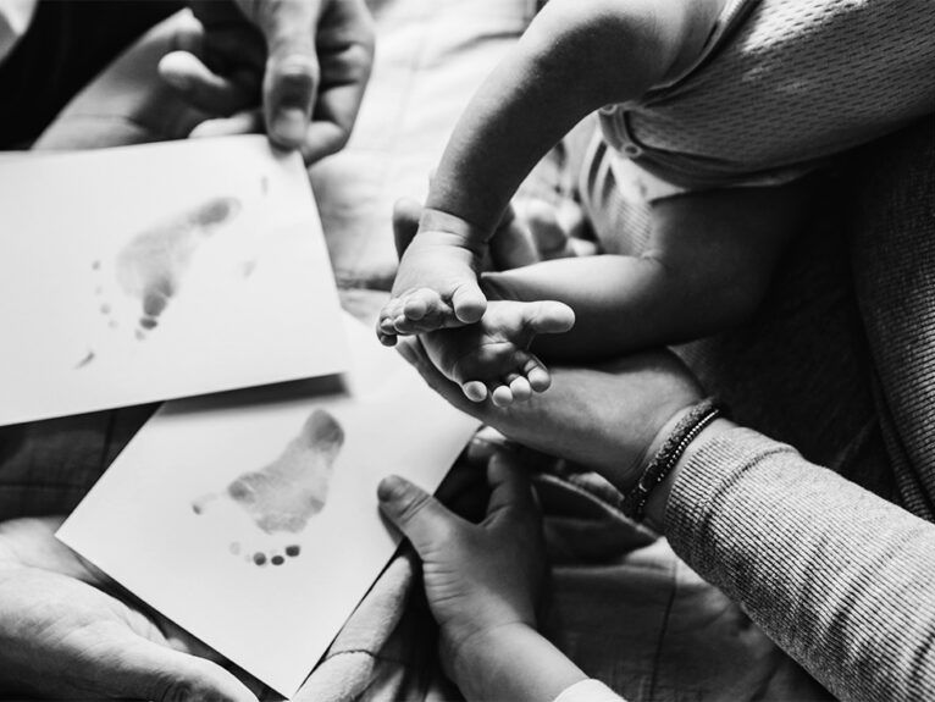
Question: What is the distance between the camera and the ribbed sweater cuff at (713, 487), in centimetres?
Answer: The ribbed sweater cuff at (713, 487) sits about 61.8 cm away.

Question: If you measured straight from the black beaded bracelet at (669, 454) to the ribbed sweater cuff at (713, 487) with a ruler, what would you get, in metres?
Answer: Roughly 0.024 m.

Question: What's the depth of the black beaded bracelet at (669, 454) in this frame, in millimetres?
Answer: 634 mm.

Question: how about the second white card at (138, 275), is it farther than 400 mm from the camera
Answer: Yes

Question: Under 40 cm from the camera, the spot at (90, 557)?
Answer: No

